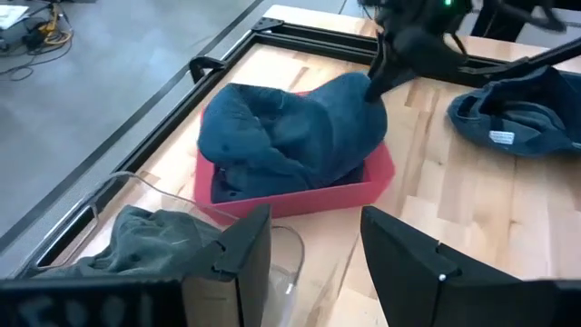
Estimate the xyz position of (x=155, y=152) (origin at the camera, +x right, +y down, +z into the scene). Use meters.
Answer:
(-0.233, -0.024, 0.496)

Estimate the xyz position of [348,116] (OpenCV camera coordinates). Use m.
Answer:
(0.068, -0.061, 0.362)

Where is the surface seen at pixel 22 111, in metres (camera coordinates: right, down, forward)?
(-1.844, -0.374, 1.979)

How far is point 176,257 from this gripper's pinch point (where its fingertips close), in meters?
0.22

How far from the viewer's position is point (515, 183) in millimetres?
417

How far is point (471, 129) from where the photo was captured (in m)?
0.45

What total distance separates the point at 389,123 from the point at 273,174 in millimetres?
259

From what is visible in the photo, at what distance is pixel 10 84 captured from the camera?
2.17 metres

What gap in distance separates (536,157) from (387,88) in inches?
10.96

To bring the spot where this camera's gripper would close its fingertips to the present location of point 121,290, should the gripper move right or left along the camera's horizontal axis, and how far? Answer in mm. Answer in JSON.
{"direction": "left", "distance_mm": 31}

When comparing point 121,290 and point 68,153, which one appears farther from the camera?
point 68,153

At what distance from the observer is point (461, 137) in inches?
18.67

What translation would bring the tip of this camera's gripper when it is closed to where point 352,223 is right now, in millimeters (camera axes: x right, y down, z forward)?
(70, 59, 287)

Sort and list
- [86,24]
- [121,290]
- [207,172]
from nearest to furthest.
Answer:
[121,290], [207,172], [86,24]

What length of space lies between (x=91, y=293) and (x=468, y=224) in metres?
0.44

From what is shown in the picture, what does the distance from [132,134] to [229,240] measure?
1935 millimetres

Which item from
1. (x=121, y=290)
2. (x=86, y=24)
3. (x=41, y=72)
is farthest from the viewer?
(x=86, y=24)

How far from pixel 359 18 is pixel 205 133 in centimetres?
57.0

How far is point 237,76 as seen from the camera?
1.992ft

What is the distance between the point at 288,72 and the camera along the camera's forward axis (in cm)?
60.8

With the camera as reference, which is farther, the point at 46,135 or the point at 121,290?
the point at 46,135

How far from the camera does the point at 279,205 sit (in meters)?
0.38

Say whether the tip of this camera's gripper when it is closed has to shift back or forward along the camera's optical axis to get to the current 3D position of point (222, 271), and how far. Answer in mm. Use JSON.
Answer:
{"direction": "back", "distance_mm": 50}

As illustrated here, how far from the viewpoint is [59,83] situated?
7.019 ft

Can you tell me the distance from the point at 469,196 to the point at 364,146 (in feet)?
0.57

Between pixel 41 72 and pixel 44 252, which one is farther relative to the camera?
pixel 41 72

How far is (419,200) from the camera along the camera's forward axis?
1.348ft
